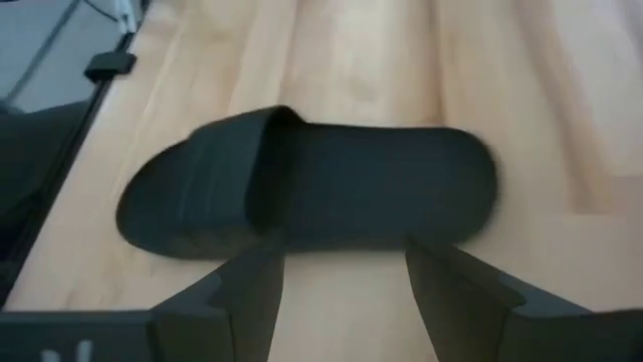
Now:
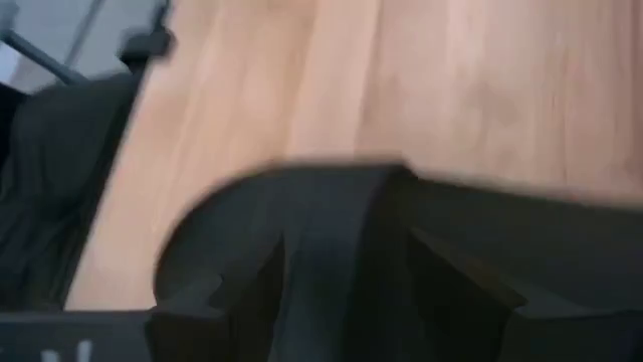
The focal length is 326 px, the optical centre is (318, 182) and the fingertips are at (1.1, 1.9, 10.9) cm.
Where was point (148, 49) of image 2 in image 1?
[113, 66]
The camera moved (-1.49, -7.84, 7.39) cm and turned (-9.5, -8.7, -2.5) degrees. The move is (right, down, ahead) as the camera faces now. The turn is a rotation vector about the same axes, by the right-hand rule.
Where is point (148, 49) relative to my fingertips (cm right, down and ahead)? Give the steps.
Match in image 1: (113, 66)
Lens distortion: small
Without the rotation = (113, 66) rotated by (9.5, 8.7, 2.5) degrees = (170, 5)
Shift in y = 5 - 49 = -44 px
Pixels from centre = 5 - 182 = -177 px
Depth = (focal length * move down - pixels from centre * move ahead) / shift = (326 * (-7.84) - (-177) * 7.39) / (-44) = (-2555.84 - (-1308.03)) / (-44) = -1247.81 / (-44) = 28.4 cm
Right of the camera ~ -15.0 cm
Down from the camera ~ -11.7 cm
Offset = (right, down, depth) - fingertips = (-15.0, -11.7, 28.4) - (1.1, 1.9, 10.9) = (-16.1, -13.6, 17.5) cm
Between the fingers? no
